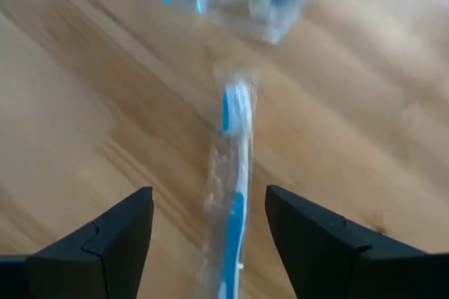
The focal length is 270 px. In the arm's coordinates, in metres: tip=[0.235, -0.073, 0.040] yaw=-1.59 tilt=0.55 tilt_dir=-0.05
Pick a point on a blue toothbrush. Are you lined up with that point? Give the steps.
Blue toothbrush: at (233, 217)
Going straight down, the gripper lands at: (205, 197)
Offset right in the image ≈ 0.016 m
Offset up in the image ≈ -0.012 m
Image right, in the arm's axes = (cos(yaw), sin(yaw)) = (cos(-1.59), sin(-1.59)) = (-0.019, -1.000)
Image up, in the arm's axes = (-sin(yaw), cos(yaw)) = (1.000, -0.019)
Move = offset right × image right + offset up × image up = 0.016 × (-0.019, -1.000) + (-0.012) × (1.000, -0.019) = (-0.012, -0.016) m
Target = tip + move = (0.235, -0.073) + (-0.012, -0.016) = (0.223, -0.089) m
Length of the move = √((-0.012)² + (-0.016)²) = 0.02000 m
Lined up (within 0.02 m)? 0.02000 ≥ 0.02, so no
